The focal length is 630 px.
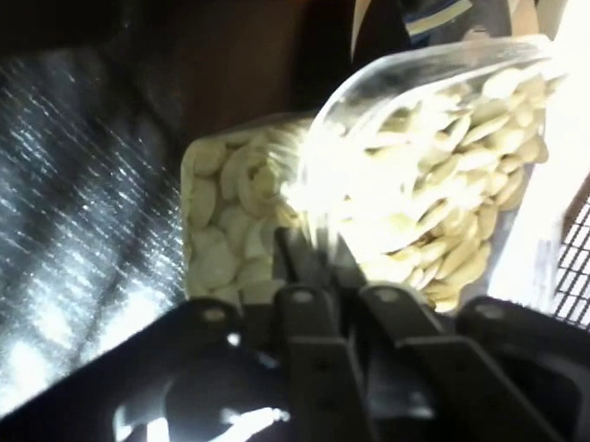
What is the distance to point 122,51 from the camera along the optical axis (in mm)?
251

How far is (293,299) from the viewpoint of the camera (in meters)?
0.130

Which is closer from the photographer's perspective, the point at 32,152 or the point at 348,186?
the point at 348,186

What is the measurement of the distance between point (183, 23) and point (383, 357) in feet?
0.671

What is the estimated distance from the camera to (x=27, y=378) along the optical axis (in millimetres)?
242

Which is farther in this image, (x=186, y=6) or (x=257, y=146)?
(x=186, y=6)

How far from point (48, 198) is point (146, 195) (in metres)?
0.052

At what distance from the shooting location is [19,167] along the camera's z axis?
221 mm

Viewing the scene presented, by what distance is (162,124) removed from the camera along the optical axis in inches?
10.94

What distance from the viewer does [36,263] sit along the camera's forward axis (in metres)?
0.236

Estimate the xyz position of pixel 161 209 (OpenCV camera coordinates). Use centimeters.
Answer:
(-6.2, -0.5, 28.8)

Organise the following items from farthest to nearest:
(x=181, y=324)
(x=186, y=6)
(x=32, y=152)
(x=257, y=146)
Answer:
(x=186, y=6) > (x=32, y=152) > (x=257, y=146) > (x=181, y=324)

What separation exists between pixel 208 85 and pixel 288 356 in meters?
0.217

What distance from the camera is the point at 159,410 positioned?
0.103m

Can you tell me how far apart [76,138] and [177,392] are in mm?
163

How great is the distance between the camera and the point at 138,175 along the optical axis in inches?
10.71

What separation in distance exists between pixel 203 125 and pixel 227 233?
12.6 cm

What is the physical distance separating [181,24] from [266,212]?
0.136 meters

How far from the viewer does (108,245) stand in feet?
0.870

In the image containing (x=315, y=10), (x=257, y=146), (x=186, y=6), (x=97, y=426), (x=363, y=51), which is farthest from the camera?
(x=363, y=51)

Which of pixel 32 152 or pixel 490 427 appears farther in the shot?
pixel 32 152

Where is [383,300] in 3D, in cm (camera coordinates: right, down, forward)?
(1.7, 1.6, 13.2)

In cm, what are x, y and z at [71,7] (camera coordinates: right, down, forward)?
(-8.5, -8.1, 22.7)
